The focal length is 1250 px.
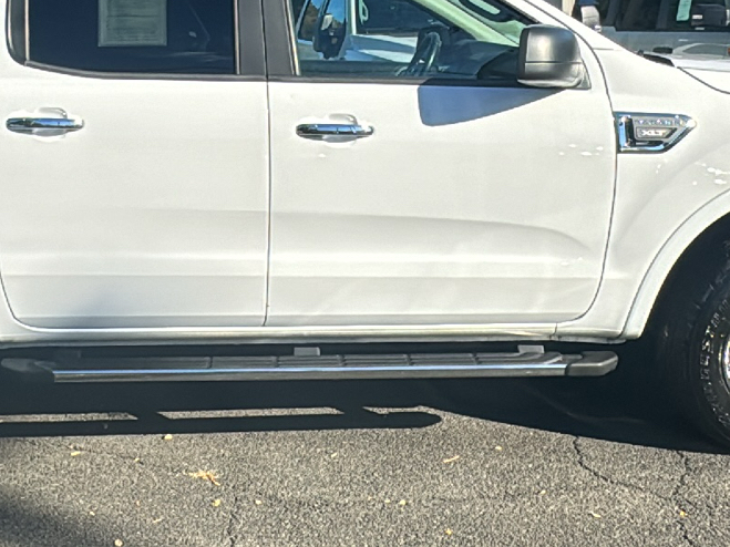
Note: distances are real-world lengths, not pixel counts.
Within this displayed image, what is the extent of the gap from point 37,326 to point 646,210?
7.35 ft

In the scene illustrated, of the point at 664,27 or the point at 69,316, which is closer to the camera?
the point at 69,316

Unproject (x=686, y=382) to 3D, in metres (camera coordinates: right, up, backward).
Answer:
(1.17, -0.40, -4.73)

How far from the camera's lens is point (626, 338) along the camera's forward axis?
15.8ft

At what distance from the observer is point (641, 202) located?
4.60 metres

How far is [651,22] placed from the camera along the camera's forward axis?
13.4 m

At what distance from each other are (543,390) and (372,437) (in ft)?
3.52

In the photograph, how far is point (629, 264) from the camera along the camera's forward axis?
15.3ft

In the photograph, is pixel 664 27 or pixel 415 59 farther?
pixel 664 27

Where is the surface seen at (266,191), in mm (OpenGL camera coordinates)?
(-349, 291, -4384)

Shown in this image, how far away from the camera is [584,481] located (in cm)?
460

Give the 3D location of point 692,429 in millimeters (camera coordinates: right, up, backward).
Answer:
(1261, -601, -4999)

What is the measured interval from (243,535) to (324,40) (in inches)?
69.7

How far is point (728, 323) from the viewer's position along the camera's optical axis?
4676 mm

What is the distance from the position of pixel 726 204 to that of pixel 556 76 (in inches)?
33.1

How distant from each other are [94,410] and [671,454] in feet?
7.75

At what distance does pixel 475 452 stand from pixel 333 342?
2.39 feet

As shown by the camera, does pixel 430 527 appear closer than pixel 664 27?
Yes

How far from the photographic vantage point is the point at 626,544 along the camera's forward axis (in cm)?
407

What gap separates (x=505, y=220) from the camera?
14.9 ft

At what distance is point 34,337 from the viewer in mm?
4453
